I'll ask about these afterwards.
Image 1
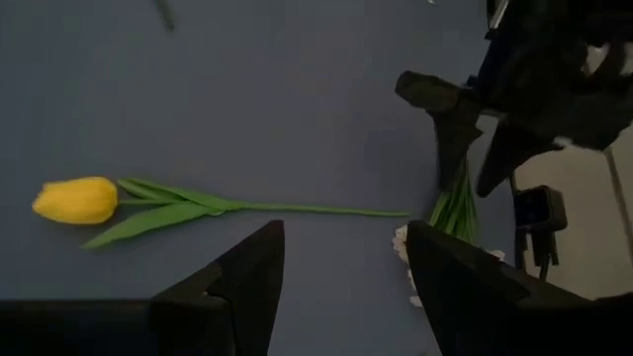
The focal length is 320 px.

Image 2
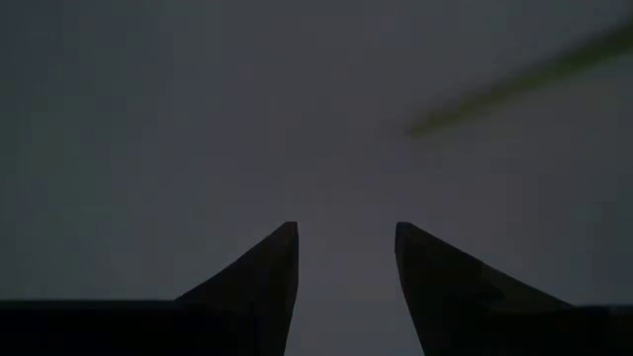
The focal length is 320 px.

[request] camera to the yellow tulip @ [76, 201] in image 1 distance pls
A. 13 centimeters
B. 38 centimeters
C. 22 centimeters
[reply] C
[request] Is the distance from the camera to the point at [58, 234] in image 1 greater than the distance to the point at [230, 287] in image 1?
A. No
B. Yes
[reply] B
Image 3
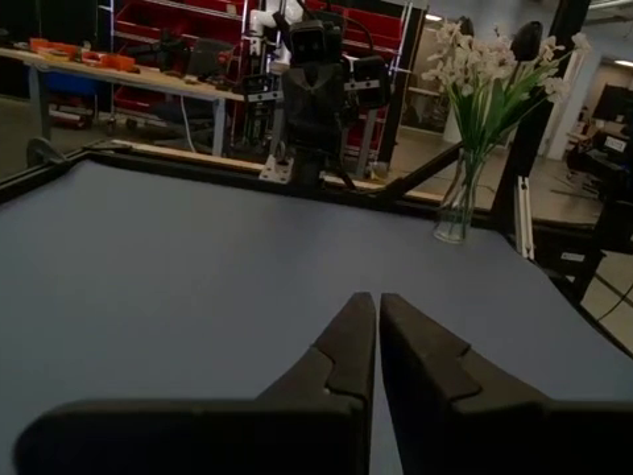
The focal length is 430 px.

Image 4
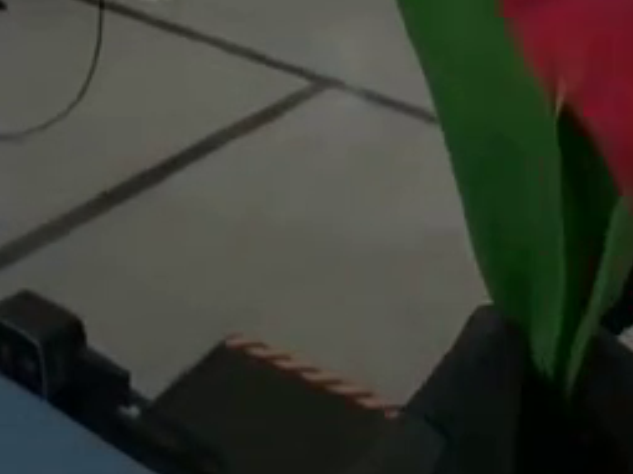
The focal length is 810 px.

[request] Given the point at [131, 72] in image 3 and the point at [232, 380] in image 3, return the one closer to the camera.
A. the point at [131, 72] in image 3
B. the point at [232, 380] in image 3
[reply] B
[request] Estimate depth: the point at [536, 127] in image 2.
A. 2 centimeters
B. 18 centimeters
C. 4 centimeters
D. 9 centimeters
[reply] B
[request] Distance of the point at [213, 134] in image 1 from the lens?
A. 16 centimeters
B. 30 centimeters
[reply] B
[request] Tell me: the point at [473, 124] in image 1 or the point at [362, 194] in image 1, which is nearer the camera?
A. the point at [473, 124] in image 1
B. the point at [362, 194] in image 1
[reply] A
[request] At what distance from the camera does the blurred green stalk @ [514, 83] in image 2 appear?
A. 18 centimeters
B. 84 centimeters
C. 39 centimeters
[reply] A
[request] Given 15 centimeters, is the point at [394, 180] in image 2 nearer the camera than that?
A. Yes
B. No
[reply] B
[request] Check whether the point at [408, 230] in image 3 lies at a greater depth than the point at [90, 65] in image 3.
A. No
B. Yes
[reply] A
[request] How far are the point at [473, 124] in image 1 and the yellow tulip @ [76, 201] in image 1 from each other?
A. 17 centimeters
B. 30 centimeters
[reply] B
